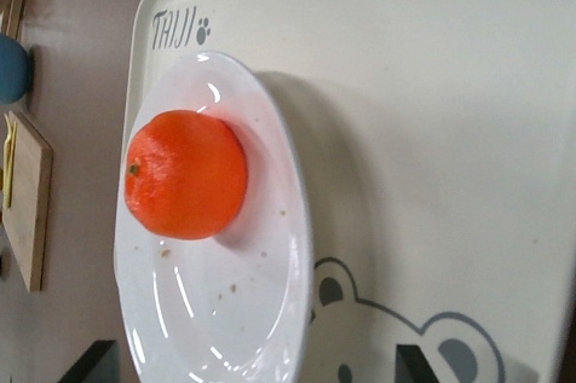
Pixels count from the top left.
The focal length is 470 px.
Width of the orange please. Measure in cm. A rough figure will do. Leave out the unit.

7

Which is farther from the spot the photo was taken from, the tray or the plate?

plate

